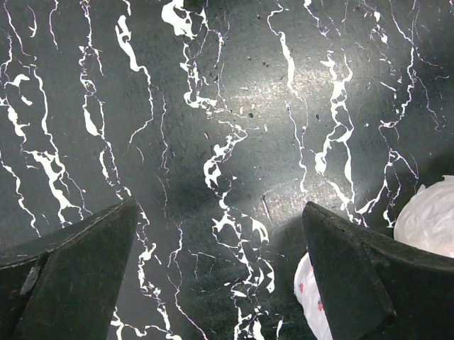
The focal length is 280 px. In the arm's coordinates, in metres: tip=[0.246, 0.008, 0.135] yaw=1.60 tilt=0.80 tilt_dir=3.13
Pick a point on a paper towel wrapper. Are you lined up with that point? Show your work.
Paper towel wrapper: pixel (424, 223)
Spot straight below the gripper: (216, 181)
Error right in the image ≈ 0.182 m
Error up in the image ≈ -0.033 m
Image right, in the arm's axes = (cos(yaw), sin(yaw)) = (cos(1.60), sin(1.60)) = (-0.029, 1.000)
Image up, in the arm's axes = (-sin(yaw), cos(yaw)) = (-1.000, -0.029)
Move = error right × image right + error up × image up = 0.182 × (-0.029, 1.000) + (-0.033) × (-1.000, -0.029) = (0.028, 0.183) m
Goal = tip + move = (0.246, 0.008) + (0.028, 0.183) = (0.274, 0.191) m
Length of the move = √(0.028² + 0.183²) = 0.185 m
Lined up (within 0.02 m)? 0.185 ≥ 0.02, so no
